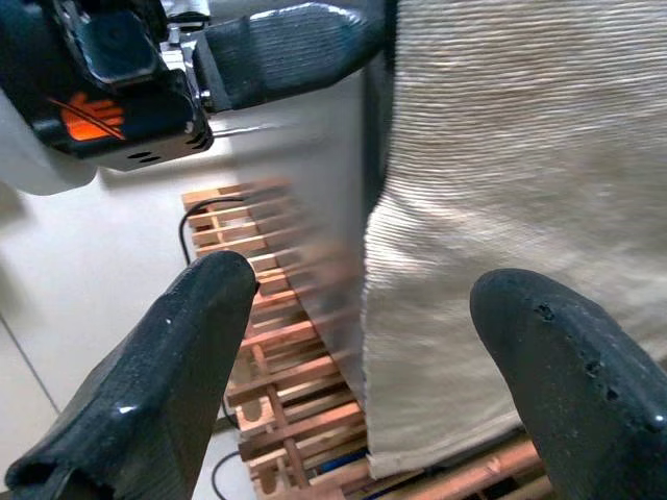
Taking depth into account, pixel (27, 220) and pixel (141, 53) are 21.6 inches apart.
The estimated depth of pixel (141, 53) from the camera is 3.7 inches.
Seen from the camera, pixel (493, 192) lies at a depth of 6.4 inches.
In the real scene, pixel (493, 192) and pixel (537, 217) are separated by 1.1 inches, point to point.
